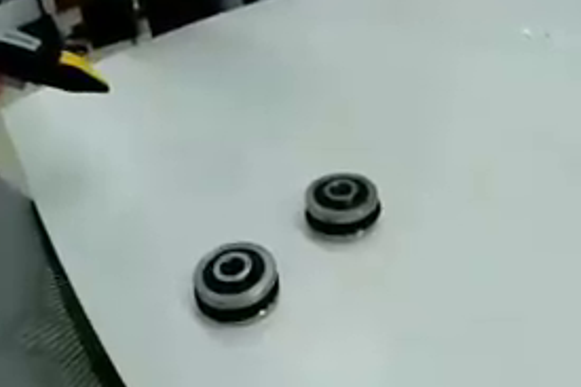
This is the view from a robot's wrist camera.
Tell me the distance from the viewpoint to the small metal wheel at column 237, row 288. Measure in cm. Approximately 20.8 cm.
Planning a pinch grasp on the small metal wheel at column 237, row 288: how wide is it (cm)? Approximately 4.1 cm.
